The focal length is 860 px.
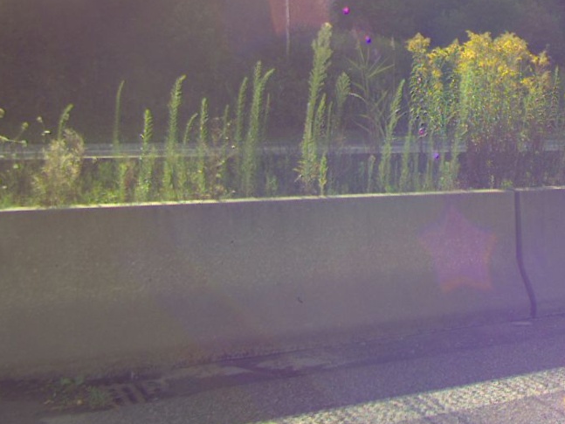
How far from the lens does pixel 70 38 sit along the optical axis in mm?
27023

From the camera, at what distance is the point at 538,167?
6948 mm

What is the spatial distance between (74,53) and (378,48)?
44.5ft

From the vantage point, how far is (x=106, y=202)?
5032 mm

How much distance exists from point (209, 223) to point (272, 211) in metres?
0.41

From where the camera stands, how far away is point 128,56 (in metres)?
27.6

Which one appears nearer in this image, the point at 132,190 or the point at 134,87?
the point at 132,190

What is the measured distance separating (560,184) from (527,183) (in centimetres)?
28

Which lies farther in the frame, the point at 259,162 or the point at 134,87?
the point at 134,87

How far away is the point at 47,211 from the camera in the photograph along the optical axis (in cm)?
489

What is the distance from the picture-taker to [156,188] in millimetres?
5581

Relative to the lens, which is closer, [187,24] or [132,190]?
[132,190]

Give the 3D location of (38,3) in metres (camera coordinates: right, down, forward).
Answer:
(-7.40, -6.16, 27.10)

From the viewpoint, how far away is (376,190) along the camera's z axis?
5642 millimetres

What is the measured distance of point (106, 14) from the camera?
28228 millimetres

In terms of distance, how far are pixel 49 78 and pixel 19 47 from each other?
1214mm

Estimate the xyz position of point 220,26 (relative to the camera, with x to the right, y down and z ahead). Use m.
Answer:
(-2.01, -5.89, 28.50)

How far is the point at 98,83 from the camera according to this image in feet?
86.7

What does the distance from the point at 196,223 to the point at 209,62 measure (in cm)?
2300

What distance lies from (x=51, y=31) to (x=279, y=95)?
722 centimetres

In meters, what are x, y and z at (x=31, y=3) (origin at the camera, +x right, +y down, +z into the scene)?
(-7.58, -6.16, 27.08)

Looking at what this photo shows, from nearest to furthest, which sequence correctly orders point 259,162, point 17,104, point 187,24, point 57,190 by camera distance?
point 57,190 < point 259,162 < point 17,104 < point 187,24

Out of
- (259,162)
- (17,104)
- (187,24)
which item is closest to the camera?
(259,162)
